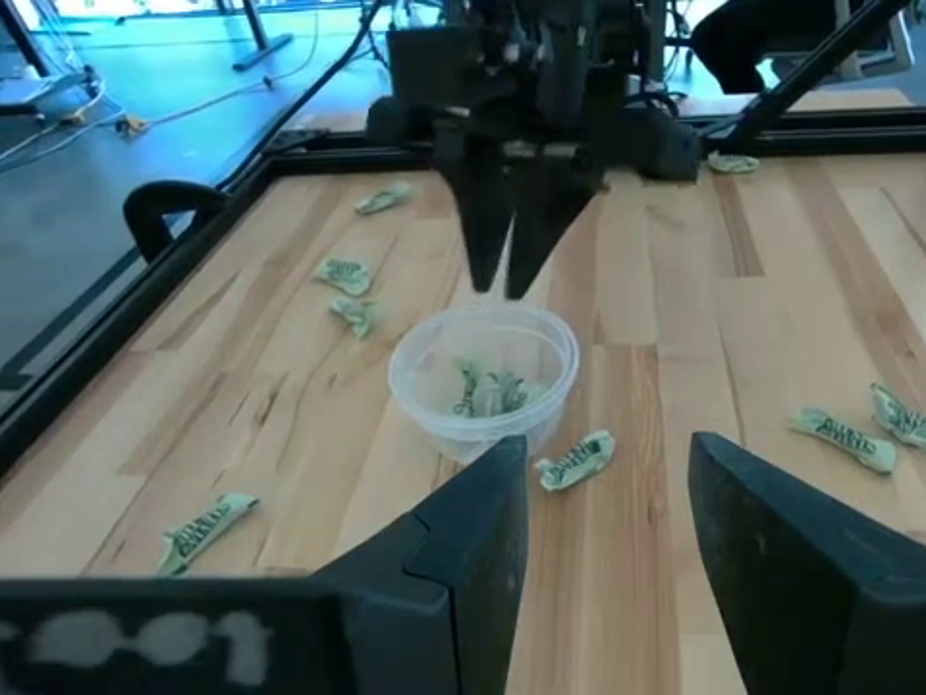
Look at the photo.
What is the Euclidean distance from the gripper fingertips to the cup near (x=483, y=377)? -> 0.290 meters
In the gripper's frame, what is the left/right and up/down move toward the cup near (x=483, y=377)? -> left 0.059 meters, then down 0.092 meters
